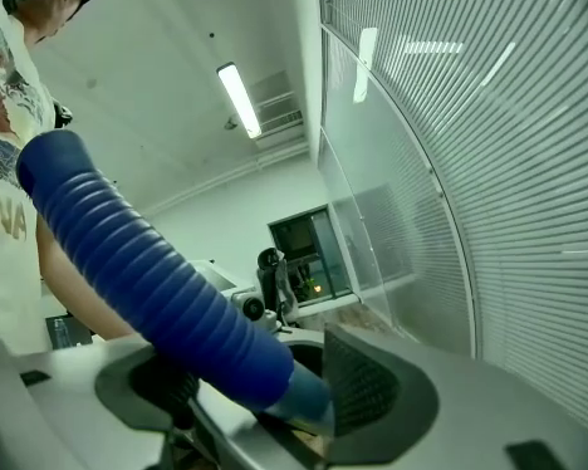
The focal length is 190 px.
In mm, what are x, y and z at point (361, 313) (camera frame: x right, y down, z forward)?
(1087, 1227, 2880)

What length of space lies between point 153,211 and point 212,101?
9.465ft

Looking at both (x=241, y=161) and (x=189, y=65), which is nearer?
(x=189, y=65)

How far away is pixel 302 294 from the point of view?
389.4 cm

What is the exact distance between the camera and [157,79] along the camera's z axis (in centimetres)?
166.3

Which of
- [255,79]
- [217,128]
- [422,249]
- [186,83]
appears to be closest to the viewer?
[422,249]

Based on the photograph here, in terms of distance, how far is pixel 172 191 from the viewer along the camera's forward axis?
12.310 ft

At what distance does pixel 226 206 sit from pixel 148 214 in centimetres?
206.4

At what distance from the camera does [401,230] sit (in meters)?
1.38

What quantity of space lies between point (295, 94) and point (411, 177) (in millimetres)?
2513

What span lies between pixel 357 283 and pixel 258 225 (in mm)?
2177

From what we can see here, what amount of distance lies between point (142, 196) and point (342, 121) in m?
4.59

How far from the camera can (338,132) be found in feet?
5.98

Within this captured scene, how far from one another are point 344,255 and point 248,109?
299.7 cm

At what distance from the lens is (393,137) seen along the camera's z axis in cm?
101.6

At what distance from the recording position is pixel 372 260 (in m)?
2.27

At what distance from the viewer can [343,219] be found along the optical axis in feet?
10.06

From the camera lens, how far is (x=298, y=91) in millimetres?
2387

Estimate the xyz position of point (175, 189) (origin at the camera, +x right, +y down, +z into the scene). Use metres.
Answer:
(-2.713, -1.082, 3.752)

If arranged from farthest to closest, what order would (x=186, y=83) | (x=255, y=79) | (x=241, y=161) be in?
(x=241, y=161) → (x=255, y=79) → (x=186, y=83)

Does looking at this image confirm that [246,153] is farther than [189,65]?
Yes

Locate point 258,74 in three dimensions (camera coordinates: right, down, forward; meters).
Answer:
(-0.450, -2.473, 2.357)

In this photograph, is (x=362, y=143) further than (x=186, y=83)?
No
